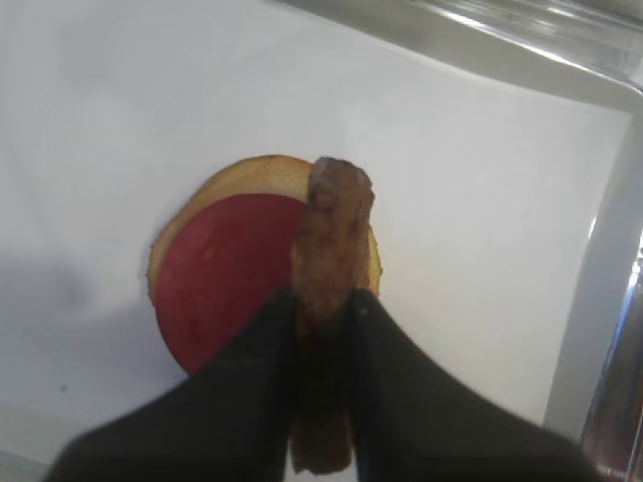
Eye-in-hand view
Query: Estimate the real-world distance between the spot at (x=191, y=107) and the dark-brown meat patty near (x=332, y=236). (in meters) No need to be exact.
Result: 0.13m
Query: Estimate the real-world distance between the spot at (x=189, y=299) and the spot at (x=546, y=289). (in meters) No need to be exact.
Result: 0.16m
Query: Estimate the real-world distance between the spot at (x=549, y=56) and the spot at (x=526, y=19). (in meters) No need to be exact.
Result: 0.02m
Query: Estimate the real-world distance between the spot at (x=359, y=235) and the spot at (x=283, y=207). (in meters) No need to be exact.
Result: 0.08m
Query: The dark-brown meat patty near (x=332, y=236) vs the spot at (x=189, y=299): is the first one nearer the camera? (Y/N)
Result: Y
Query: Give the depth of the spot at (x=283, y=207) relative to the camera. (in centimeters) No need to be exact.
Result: 19cm
